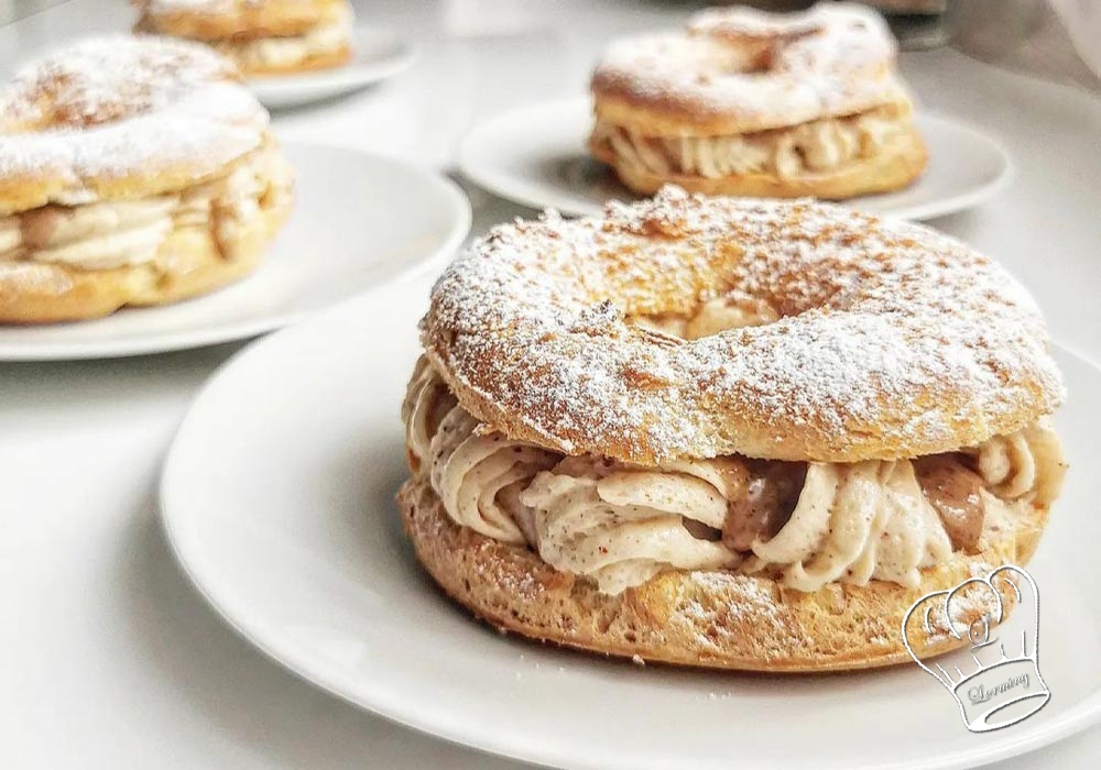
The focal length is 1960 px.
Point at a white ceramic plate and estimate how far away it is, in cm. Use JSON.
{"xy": [582, 182], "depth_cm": 54.7}
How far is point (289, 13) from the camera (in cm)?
65.8
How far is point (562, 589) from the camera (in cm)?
30.4
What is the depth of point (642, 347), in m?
0.309
